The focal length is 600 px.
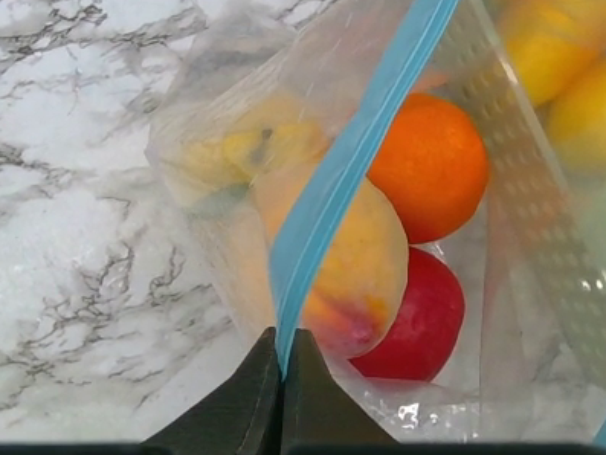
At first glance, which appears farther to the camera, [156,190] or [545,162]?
[156,190]

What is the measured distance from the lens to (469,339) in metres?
0.355

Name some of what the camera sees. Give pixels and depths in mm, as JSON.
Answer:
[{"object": "red apple", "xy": [415, 327], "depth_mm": 284}, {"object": "orange ball", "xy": [431, 167], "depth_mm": 275}, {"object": "yellow-orange fruit", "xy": [357, 258], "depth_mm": 212}]

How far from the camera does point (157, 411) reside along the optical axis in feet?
1.089

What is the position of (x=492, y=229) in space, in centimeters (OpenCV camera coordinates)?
(11.4, 0.2, 36.0)

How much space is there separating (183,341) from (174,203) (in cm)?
7.7

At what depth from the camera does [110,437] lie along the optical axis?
12.92 inches

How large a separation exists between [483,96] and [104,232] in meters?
0.217

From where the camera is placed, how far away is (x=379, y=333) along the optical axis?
22.2cm

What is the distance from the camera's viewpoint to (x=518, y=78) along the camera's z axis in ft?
0.910

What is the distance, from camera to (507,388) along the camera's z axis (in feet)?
1.170

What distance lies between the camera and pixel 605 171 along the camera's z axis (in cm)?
33.3

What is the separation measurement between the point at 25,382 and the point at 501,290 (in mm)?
279

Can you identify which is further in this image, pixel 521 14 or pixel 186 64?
pixel 186 64

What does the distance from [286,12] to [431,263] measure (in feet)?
0.546

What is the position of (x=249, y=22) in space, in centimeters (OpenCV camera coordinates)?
(-3.0, -11.6, 34.8)

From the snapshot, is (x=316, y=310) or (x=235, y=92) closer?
(x=316, y=310)

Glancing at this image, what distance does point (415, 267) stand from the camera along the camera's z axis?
297 millimetres
